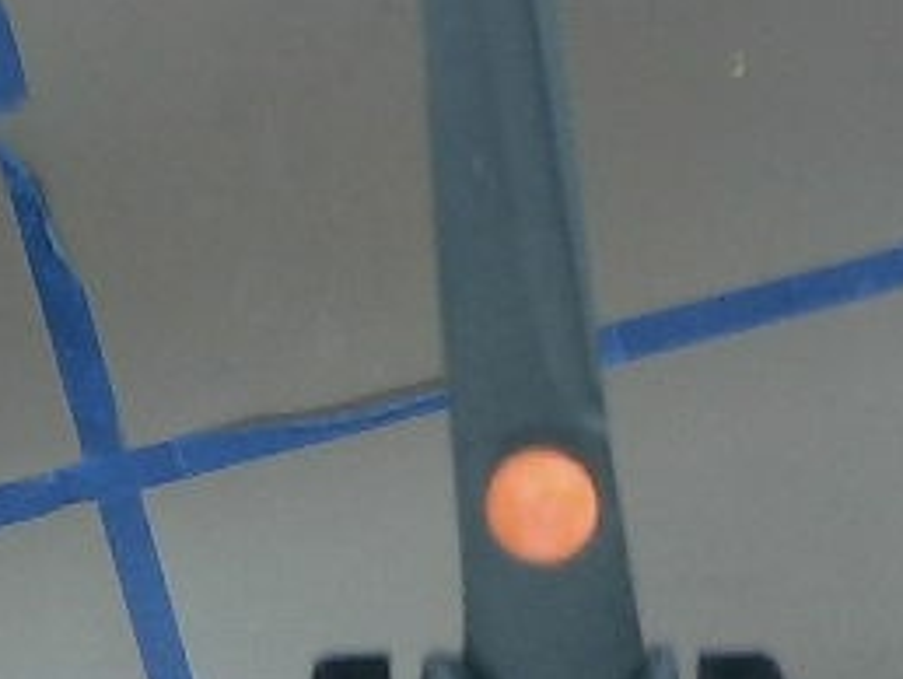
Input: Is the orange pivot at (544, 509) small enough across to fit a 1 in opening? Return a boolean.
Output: true
